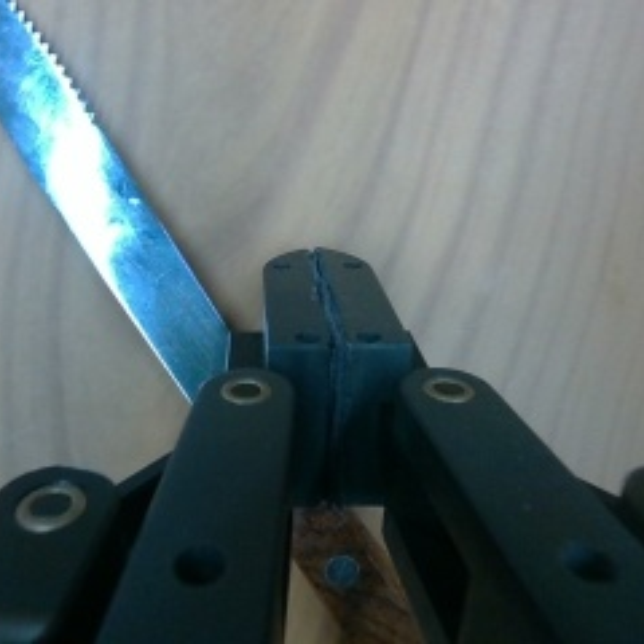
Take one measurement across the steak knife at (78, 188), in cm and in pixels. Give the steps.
Real span ~ 1.5 cm
Endpoints: (53, 204), (121, 161)
Apparent span = sqrt((121 - 53)**2 + (204 - 161)**2) = 80 px
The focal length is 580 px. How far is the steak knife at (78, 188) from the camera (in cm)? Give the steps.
Distance from the camera = focal length * real span / apparent span = 580 * 1.5 / 80 = 10.9 cm
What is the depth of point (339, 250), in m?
0.110
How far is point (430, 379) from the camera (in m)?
0.078
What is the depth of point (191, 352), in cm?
11.0
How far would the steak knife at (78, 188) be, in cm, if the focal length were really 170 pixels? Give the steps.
Distance from the camera = focal length * real span / apparent span = 170 * 1.5 / 80 = 3.2 cm
